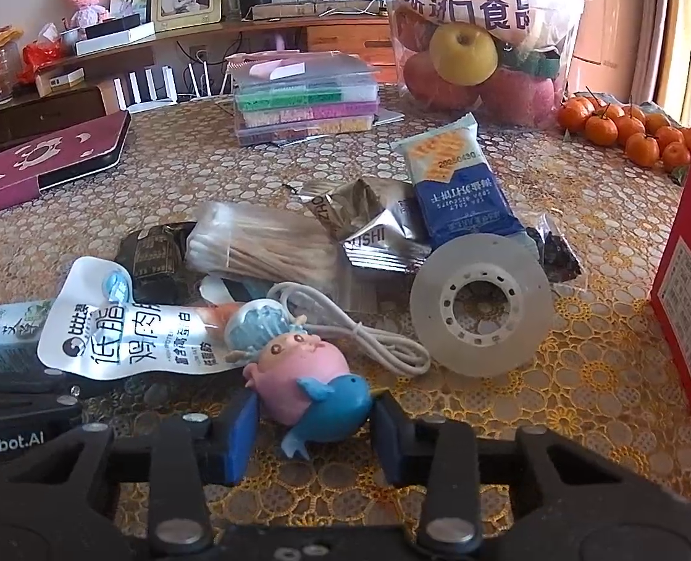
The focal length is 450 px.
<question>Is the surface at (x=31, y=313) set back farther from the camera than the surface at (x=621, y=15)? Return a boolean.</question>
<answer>False</answer>
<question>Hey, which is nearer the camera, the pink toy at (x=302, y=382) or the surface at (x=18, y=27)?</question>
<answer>The pink toy at (x=302, y=382)</answer>
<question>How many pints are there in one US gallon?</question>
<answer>Eight pints</answer>
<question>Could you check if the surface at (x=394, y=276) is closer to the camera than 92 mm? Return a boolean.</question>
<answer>False</answer>
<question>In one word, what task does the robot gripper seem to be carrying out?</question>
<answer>Grasping</answer>
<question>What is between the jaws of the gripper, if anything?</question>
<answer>A small pink and blue figurine</answer>
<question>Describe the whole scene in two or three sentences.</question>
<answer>A cluttered table with a patterned, lacy-looking cover holds snack packets, a bag of cotton swabs, a coiled white cable, a pale ring-shaped object and a small colourful figurine near a dark gripper. Farther back are stacked clear plastic boxes with colourful contents, a bag of fruit and a pile of orange fruit. Behind the table there is a wooden desk or shelf with assorted items on it.</answer>
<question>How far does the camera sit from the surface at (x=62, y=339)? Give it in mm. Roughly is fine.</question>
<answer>About 153 mm</answer>
